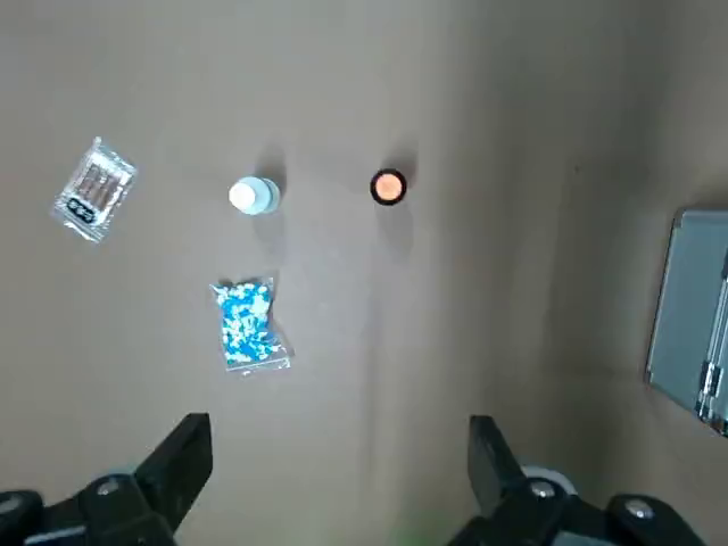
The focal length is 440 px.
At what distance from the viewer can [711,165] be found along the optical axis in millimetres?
574

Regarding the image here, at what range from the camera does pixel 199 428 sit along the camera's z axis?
0.432ft

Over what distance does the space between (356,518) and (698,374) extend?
520 millimetres

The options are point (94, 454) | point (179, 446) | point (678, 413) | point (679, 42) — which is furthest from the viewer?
point (94, 454)

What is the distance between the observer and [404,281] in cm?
61.9

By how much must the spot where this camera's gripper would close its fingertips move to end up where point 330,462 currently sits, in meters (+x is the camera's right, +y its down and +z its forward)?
(-0.046, 0.231, 0.521)

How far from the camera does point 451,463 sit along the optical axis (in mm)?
671

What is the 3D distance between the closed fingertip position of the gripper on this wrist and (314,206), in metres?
0.476

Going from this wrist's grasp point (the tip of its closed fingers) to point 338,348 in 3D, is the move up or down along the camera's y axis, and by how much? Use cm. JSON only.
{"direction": "down", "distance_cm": 5.0}

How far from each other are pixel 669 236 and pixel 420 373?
390 mm

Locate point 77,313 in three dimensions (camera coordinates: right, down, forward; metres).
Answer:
(-0.424, 0.050, 0.645)

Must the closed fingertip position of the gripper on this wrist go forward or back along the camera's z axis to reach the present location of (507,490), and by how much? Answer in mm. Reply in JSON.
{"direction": "back", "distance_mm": 54}

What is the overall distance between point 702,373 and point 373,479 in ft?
1.524

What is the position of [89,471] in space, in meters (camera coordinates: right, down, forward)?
(-0.440, 0.306, 0.695)

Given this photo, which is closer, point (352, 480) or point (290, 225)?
point (290, 225)

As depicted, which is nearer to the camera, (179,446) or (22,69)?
(179,446)

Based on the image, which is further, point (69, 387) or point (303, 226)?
point (69, 387)

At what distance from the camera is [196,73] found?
57.5 cm

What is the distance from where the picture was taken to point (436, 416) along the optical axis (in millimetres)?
657

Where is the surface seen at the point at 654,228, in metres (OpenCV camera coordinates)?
(0.390, -0.069, 0.592)

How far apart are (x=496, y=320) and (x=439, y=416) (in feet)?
0.551

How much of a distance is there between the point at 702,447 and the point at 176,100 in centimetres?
89.9

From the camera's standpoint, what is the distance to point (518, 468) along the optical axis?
10.7cm

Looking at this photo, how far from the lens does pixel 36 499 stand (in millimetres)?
96

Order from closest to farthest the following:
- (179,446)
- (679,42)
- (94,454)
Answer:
1. (179,446)
2. (679,42)
3. (94,454)

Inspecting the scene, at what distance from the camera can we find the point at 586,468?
2.180 feet

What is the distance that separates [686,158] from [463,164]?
11.47 inches
